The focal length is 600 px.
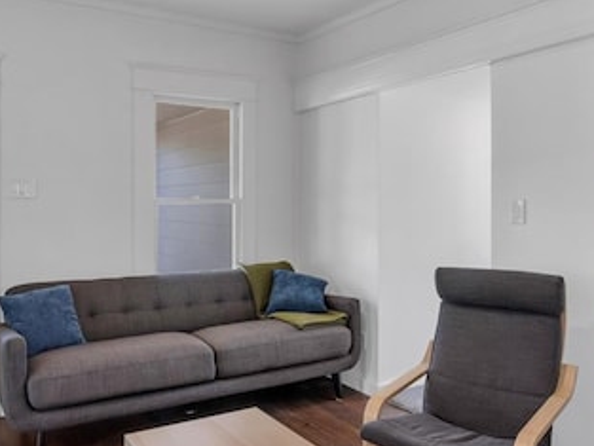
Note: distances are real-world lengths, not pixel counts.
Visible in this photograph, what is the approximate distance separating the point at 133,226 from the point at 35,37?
4.53 ft

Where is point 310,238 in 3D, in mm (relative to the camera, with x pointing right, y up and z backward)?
(102, -111, -4728)

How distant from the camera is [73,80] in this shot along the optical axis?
153 inches

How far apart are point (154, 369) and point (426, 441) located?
1534 millimetres

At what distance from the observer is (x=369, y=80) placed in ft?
13.2

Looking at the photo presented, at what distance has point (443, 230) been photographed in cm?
441

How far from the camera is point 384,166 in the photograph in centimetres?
413

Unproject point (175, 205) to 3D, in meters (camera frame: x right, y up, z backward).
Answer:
(-0.90, 0.13, -4.40)

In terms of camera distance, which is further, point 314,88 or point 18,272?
point 314,88

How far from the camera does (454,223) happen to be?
4353 mm

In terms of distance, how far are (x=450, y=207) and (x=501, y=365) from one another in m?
1.86

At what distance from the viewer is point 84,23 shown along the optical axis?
3897mm

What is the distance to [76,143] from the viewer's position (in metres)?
3.91

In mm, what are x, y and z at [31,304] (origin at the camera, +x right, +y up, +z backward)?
(-1463, -443, -3313)

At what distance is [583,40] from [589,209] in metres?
0.77

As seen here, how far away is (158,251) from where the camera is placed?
428 cm

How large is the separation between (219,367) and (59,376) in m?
0.88

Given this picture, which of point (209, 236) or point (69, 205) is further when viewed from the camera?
point (209, 236)

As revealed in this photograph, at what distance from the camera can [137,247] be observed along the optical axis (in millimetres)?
4153

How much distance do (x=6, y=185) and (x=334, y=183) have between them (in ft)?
7.28

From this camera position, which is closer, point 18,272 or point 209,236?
point 18,272
